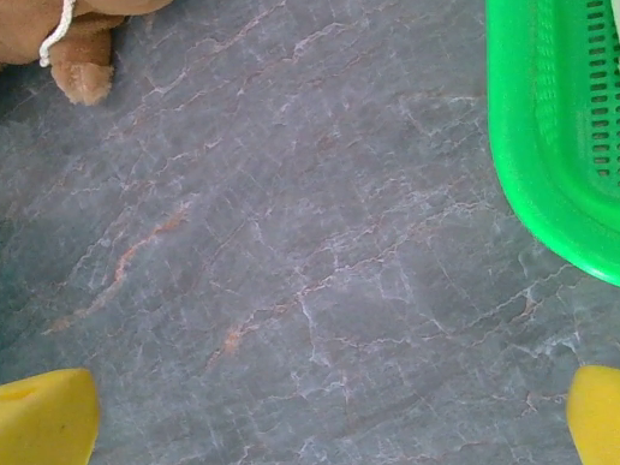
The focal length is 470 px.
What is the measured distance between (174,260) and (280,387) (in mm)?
122

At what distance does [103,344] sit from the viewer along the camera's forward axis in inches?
14.97

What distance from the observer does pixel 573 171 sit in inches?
9.58

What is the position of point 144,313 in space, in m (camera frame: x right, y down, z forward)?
(-0.125, 0.061, 0.365)

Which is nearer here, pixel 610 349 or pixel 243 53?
pixel 610 349

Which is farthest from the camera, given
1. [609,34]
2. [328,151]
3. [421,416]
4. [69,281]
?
[69,281]

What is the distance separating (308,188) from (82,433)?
234mm

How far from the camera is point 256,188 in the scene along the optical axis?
329mm

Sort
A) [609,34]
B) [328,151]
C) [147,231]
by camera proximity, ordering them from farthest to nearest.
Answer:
1. [147,231]
2. [328,151]
3. [609,34]

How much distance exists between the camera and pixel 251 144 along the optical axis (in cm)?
33.2

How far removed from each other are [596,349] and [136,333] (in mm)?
311

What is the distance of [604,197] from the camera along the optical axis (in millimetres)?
238

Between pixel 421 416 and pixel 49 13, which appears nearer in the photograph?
pixel 421 416

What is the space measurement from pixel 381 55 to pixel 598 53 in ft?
0.407

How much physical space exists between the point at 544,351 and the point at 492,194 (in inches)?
3.60

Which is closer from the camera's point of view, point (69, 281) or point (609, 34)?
point (609, 34)

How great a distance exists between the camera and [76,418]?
0.296 feet

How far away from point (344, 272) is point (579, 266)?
156 mm

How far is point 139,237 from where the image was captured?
0.369 metres

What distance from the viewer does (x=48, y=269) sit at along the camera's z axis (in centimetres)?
40.8

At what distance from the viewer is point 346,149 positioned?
0.994ft

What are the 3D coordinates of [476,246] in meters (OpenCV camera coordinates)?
(0.097, 0.008, 0.269)

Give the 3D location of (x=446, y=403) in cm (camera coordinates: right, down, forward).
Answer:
(8.0, 10.0, 27.4)
